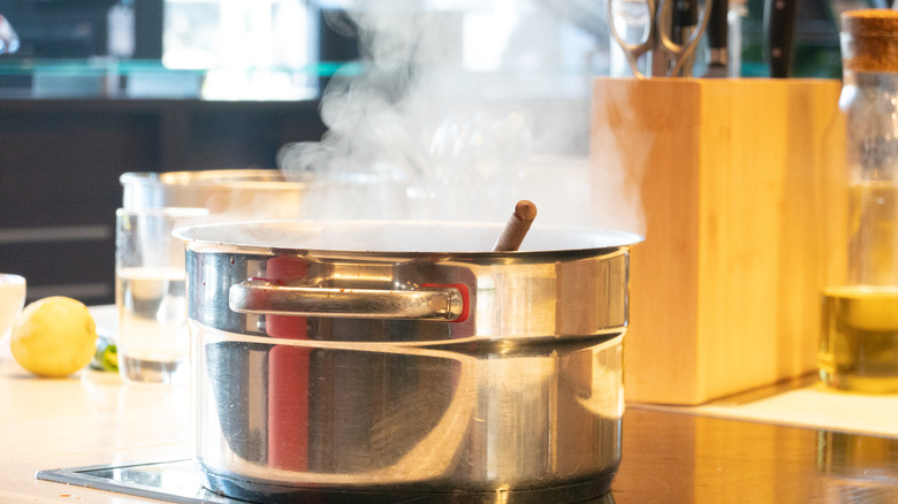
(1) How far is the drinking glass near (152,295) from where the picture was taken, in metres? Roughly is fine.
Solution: It's roughly 1.39 m from the lens.
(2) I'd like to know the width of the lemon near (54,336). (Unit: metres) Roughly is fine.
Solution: 0.06 m, roughly.
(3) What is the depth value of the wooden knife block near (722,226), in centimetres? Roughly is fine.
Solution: I'd estimate 138 cm.
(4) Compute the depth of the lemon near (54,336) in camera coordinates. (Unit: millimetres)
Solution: Depth: 1435 mm.
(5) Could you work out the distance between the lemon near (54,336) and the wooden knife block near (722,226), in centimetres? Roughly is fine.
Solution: About 49 cm apart.
